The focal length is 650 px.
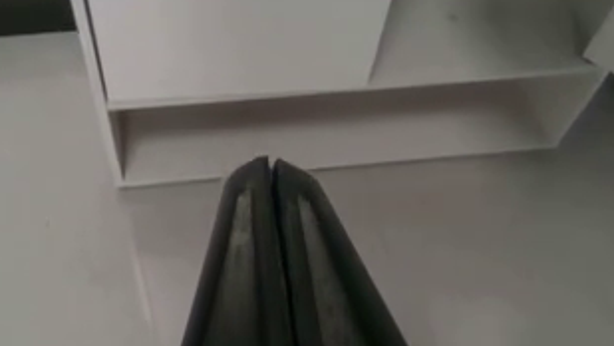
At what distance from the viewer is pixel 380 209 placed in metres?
0.773

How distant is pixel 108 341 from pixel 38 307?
0.084 meters

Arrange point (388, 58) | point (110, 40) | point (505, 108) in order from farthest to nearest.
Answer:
point (505, 108) → point (388, 58) → point (110, 40)

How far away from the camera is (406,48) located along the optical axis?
70.8 cm

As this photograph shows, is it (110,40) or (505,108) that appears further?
(505,108)

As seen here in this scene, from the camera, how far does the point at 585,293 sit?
74.6 centimetres

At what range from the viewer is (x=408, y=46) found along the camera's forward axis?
2.329ft

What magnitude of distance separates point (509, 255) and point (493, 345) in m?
0.113

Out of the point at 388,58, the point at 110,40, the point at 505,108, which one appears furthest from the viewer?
the point at 505,108

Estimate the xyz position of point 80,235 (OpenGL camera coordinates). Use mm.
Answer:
(-254, -69, -696)

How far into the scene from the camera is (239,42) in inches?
23.13

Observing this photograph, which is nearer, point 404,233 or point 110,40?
point 110,40

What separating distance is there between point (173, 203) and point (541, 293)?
0.416m

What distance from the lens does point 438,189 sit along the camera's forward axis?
79.7cm

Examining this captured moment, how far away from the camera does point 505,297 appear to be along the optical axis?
0.729 m

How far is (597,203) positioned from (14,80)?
730 mm

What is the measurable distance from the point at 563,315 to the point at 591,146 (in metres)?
0.243

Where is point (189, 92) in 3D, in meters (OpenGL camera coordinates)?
(-0.116, 0.077, -0.623)

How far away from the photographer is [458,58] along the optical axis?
0.710 m

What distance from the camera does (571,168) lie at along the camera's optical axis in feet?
2.760

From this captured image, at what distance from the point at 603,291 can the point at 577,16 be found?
0.296m

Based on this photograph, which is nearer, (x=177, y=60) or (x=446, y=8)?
(x=177, y=60)

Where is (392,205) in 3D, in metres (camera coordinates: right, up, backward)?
(0.094, -0.039, -0.777)
